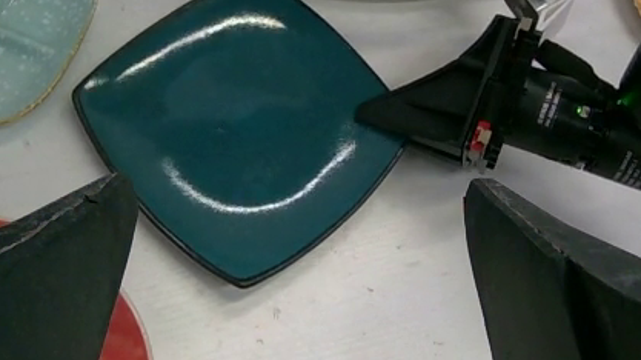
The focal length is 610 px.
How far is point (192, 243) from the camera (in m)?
0.365
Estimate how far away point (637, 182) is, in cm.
38.0
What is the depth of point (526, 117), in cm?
39.0
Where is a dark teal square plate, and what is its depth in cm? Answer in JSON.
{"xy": [223, 110], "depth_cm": 40.8}
